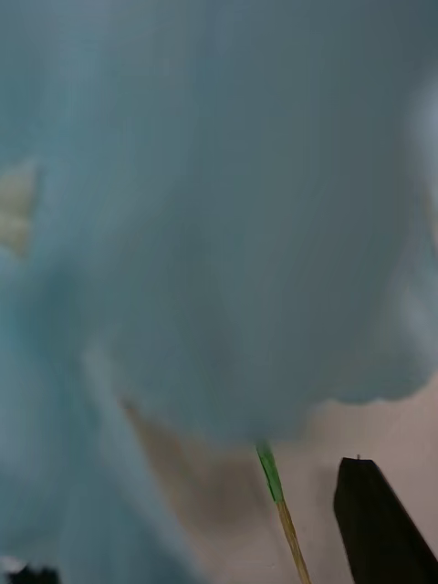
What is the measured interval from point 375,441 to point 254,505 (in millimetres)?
49

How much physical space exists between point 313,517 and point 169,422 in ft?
0.20

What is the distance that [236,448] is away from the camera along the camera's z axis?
0.406 feet

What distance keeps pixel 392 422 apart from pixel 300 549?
0.180ft

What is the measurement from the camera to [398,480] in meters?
0.13

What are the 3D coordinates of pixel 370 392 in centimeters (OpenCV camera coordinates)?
(5.6, 3.7, 13.1)

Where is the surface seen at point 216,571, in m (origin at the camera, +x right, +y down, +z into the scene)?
(0.000, 0.093, 0.118)

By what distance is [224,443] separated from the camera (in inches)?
4.87

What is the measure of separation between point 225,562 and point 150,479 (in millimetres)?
37

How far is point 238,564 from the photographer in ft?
0.39

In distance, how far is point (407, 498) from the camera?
0.13 meters

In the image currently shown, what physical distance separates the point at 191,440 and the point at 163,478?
0.01 meters

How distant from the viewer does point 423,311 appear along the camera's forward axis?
0.450 feet

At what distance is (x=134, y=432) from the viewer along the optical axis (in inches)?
4.82

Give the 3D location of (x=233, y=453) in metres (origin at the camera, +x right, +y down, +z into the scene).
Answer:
(0.006, 0.056, 0.123)

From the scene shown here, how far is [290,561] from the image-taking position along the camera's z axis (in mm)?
121

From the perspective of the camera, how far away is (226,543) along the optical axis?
119mm

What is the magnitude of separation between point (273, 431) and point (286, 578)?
0.05 metres
